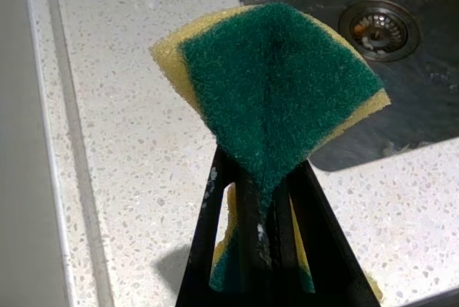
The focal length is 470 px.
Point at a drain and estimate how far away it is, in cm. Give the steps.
Pixel: (378, 27)
Edge pixels: (355, 4), (407, 54)
Span in the image = sqrt((407 - 355)^2 + (54 - 4)^2) = 72 px
Real span: about 11.2 cm
Depth = focal length * real span / span in the image = 470 * 11.2 / 72 = 73.1 cm
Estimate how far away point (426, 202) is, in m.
0.313
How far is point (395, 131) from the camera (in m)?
0.611
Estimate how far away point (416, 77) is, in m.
0.660
